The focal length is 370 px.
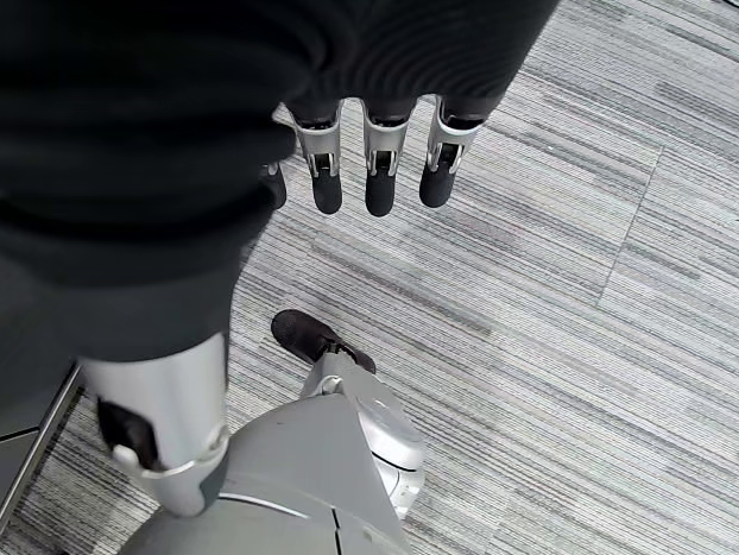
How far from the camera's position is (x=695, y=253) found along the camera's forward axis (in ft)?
1.93

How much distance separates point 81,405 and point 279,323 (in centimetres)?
32.7

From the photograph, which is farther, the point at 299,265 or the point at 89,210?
the point at 299,265

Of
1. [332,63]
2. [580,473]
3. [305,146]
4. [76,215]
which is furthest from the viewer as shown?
[580,473]

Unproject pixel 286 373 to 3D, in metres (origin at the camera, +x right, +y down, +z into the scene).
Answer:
(-0.127, 0.148, 0.561)

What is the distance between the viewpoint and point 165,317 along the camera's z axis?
0.06 m

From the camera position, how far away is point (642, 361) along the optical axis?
1.844 ft

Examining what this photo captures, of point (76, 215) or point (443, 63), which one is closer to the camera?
point (76, 215)

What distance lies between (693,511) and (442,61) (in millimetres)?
734

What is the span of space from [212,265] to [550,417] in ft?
1.99

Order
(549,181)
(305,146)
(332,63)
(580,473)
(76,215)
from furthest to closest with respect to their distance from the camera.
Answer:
(549,181), (580,473), (305,146), (332,63), (76,215)

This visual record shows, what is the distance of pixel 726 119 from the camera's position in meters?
0.62

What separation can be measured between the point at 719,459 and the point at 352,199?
0.66m

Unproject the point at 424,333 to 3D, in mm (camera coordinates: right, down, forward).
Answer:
(84, 85, 571)

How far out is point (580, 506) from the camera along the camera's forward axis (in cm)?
53.0

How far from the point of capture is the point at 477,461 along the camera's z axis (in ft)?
1.77

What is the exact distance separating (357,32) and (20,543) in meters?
0.81

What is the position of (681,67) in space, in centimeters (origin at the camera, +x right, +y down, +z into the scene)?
(50.2, -33.8, 63.5)

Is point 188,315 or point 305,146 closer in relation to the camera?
point 188,315

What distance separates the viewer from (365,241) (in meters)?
0.60

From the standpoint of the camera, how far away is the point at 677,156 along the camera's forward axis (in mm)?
611

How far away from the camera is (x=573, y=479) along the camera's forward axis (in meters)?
0.54

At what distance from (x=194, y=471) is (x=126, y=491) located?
61.6 centimetres
